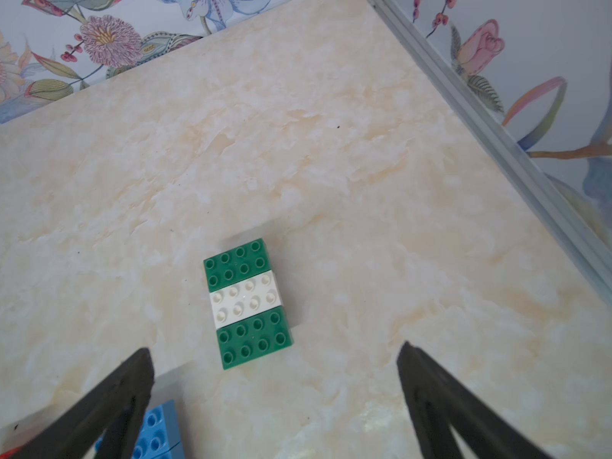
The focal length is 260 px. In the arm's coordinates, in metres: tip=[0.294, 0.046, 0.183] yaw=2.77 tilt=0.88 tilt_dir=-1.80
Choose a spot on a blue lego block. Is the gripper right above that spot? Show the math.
Blue lego block: pixel (157, 438)
Spot straight below the gripper: (310, 351)
Offset right in the picture ~ -0.125 m
Offset up in the picture ~ -0.063 m
Picture right, in the arm's axes = (cos(yaw), sin(yaw)) = (cos(2.77), sin(2.77)) = (-0.932, 0.363)
Picture up, in the arm's axes = (-sin(yaw), cos(yaw)) = (-0.363, -0.932)
Move = offset right * picture right + offset up * picture up = -0.125 * (-0.932, 0.363) + (-0.063) * (-0.363, -0.932) = (0.139, 0.013) m
New position = tip + move = (0.294, 0.046) + (0.139, 0.013) = (0.433, 0.059) m
Distance to move = sqrt(0.139**2 + 0.013**2) = 0.140 m
Lined up (within 0.02 m)? 0.140 >= 0.02, so no
